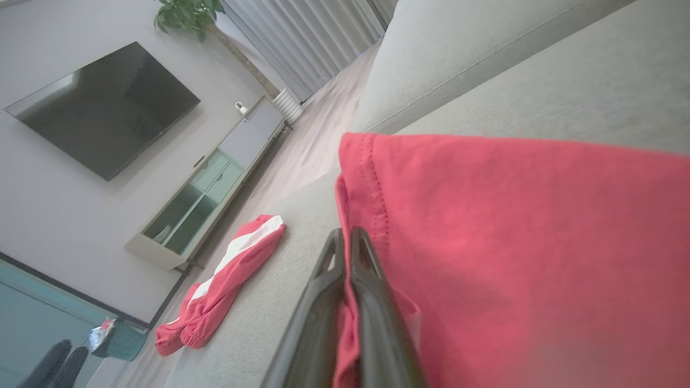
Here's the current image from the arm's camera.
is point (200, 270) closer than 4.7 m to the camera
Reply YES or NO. YES
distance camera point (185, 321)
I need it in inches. 14.8 in
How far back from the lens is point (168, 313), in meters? 1.906 m
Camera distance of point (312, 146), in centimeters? 212.7 cm
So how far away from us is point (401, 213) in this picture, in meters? 0.112 m
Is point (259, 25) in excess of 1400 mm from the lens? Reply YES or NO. YES
